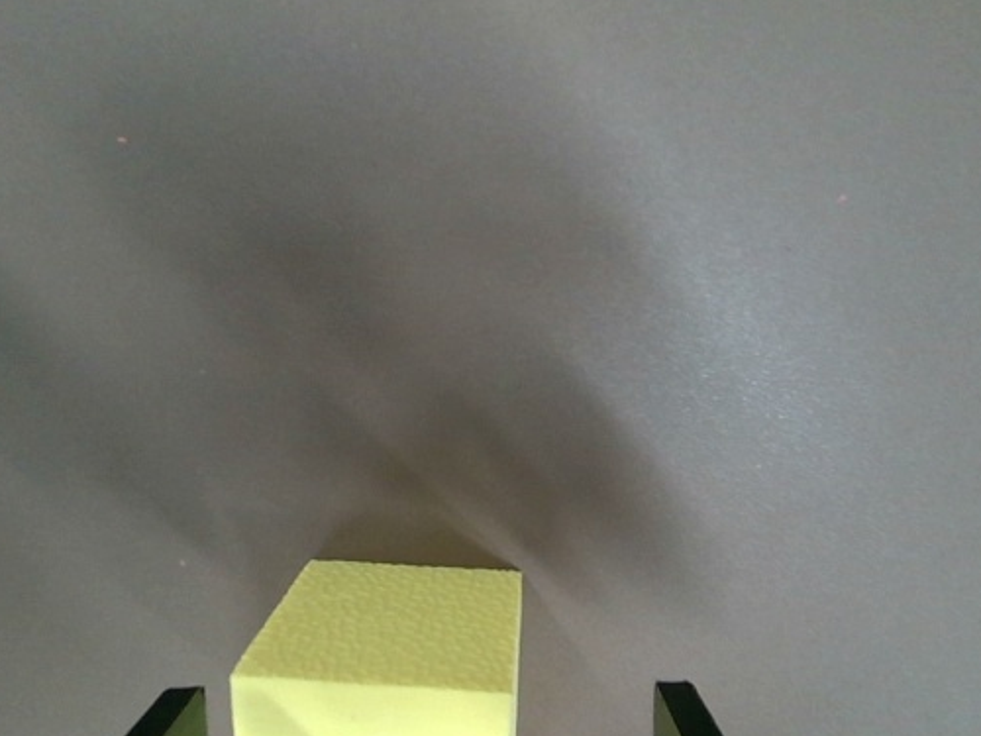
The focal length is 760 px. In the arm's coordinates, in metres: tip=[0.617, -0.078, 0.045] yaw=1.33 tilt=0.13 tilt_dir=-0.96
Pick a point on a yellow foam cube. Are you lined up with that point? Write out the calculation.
Yellow foam cube: pixel (383, 723)
Spot straight below the gripper: (431, 697)
Offset right in the image ~ -0.008 m
Offset up in the image ~ -0.001 m
Image right, in the arm's axes = (cos(yaw), sin(yaw)) = (cos(1.33), sin(1.33)) = (0.238, 0.971)
Image up, in the arm's axes = (-sin(yaw), cos(yaw)) = (-0.971, 0.238)
Move = offset right * image right + offset up * image up = -0.008 * (0.238, 0.971) + (-0.001) * (-0.971, 0.238) = (-0.001, -0.008) m
New position = tip + move = (0.617, -0.078) + (-0.001, -0.008) = (0.616, -0.086) m
Distance to move = sqrt((-0.001)**2 + (-0.008)**2) = 0.008 m
Lined up (within 0.02 m)? 0.008 < 0.02, so yes
